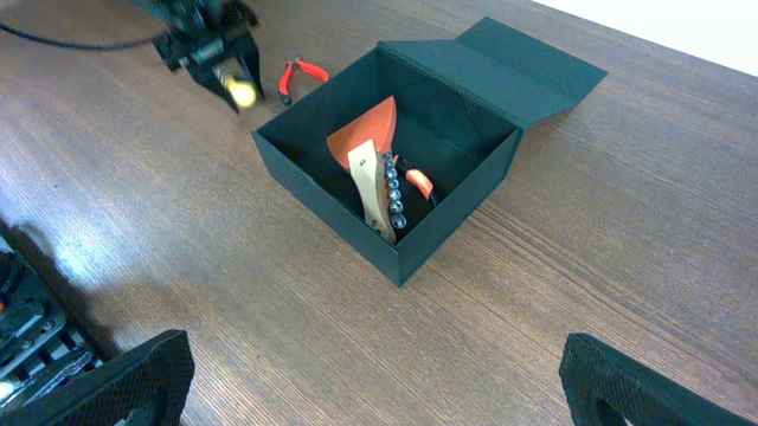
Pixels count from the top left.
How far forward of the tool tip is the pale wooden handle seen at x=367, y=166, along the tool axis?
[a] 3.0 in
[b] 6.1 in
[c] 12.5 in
c
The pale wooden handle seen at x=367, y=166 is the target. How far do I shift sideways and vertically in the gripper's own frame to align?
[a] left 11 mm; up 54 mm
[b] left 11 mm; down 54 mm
b
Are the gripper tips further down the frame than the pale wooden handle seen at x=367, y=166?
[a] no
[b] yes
b
